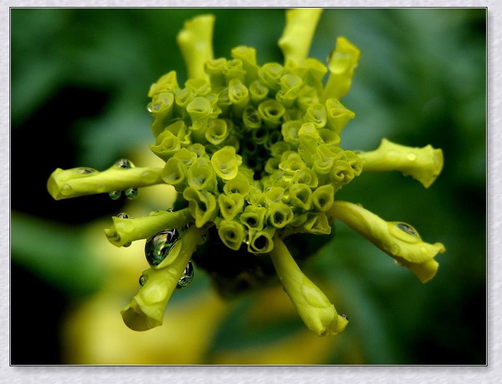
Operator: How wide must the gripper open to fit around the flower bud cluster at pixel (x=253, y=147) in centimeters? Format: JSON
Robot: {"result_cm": 2.0}
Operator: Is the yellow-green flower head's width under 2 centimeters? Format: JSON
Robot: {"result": false}
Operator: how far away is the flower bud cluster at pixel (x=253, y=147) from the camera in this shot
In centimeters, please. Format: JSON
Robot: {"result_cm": 7.9}
